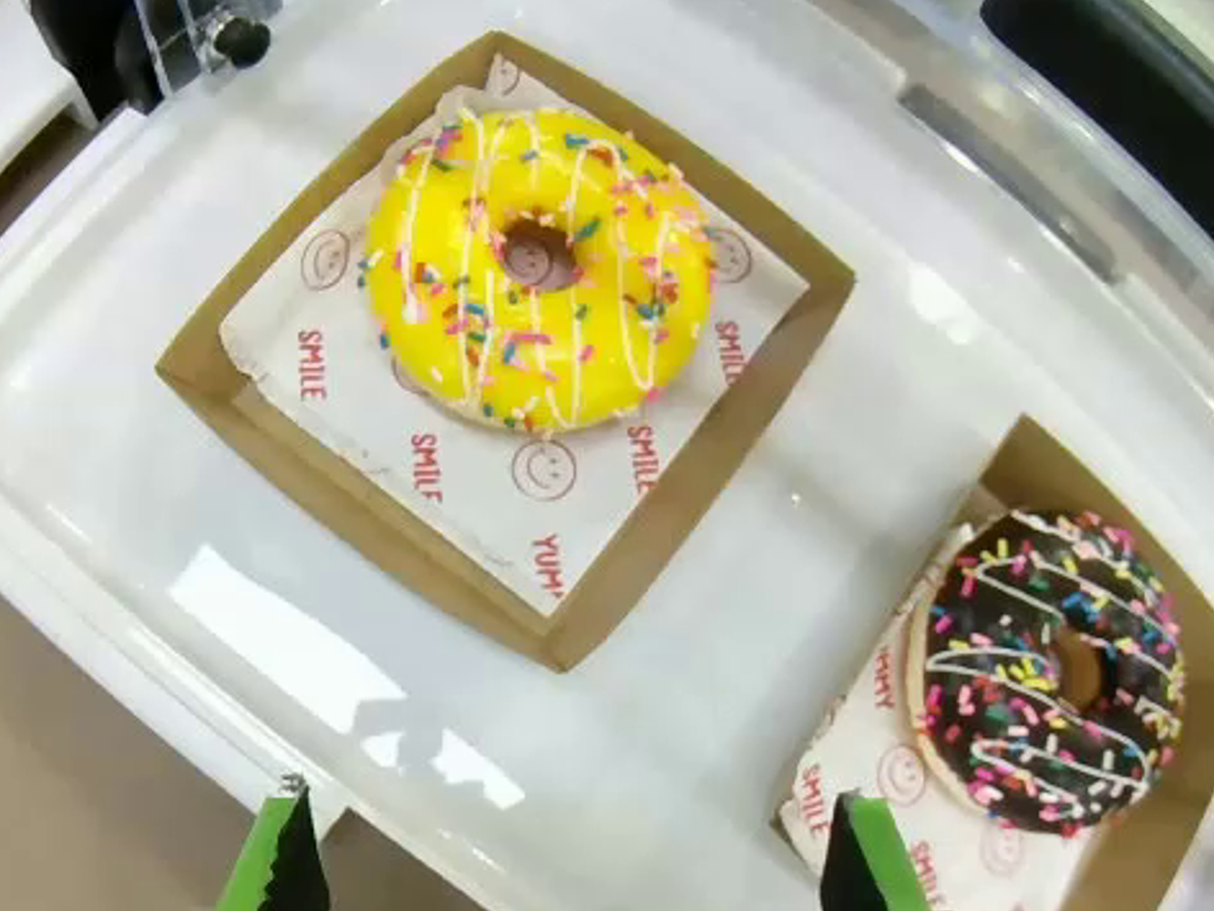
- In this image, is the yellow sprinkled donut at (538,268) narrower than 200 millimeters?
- yes
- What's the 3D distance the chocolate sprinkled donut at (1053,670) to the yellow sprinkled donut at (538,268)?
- 177 millimeters
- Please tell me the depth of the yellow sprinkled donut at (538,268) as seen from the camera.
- 238 millimeters
